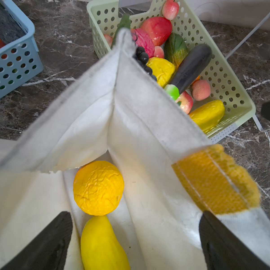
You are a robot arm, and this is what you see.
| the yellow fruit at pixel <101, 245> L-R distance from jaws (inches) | 1.7 to the left |
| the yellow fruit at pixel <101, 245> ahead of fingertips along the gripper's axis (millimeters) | 57 |
